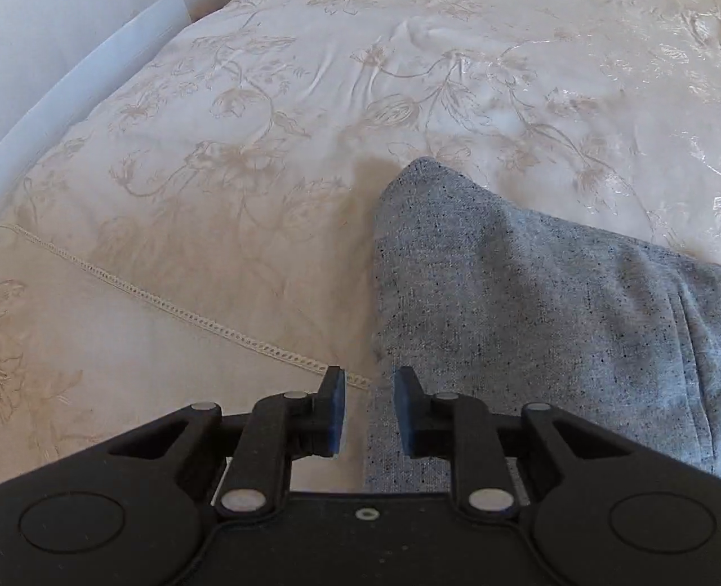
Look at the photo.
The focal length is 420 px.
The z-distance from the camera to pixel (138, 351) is 0.27 m.
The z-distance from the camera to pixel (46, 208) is 0.34 m.
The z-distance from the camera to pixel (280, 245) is 0.30 m.
